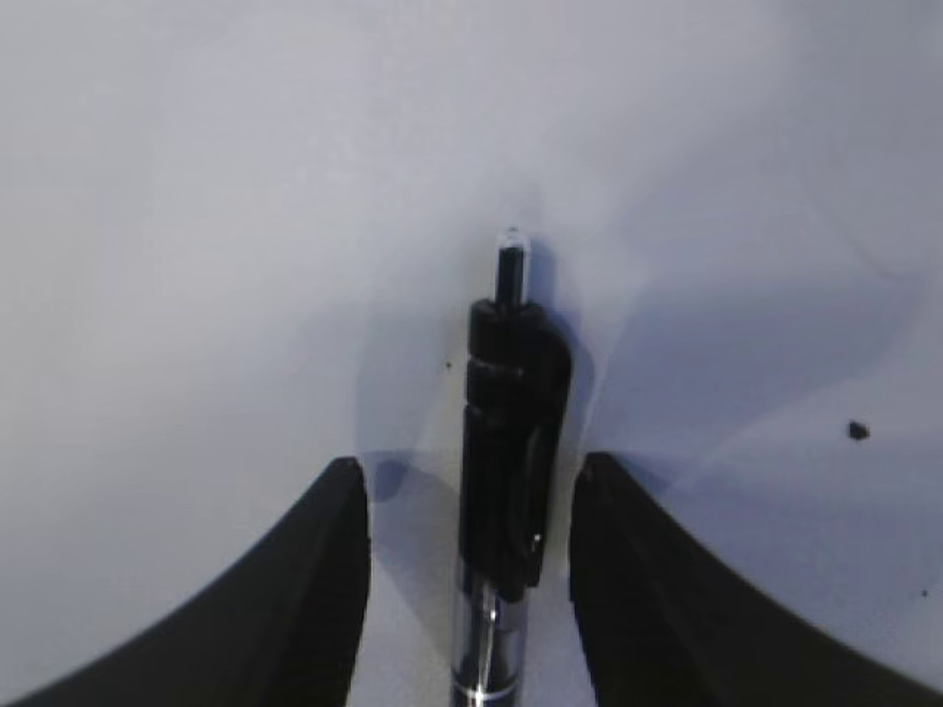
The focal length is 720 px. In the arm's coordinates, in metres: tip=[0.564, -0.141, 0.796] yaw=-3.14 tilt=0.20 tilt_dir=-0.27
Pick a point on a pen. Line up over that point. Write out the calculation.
Pen: pixel (501, 486)
Spot straight below the gripper: (466, 477)
Gap right in the picture ≈ 0.007 m
Gap up in the picture ≈ 0.003 m
Picture right, in the arm's axes = (cos(yaw), sin(yaw)) = (cos(-3.14), sin(-3.14)) = (-1.000, -0.002)
Picture up, in the arm's axes = (-sin(yaw), cos(yaw)) = (0.002, -1.000)
Move = gap right · picture right + gap up · picture up = 0.007 · (-1.000, -0.002) + 0.003 · (0.002, -1.000) = (-0.007, -0.003) m
New position = tip + move = (0.564, -0.141) + (-0.007, -0.003) = (0.557, -0.144) m
Distance to move = √((-0.007)² + (-0.003)²) = 0.008 m
Already lined up (within 0.02 m)? 0.008 < 0.02, so yes
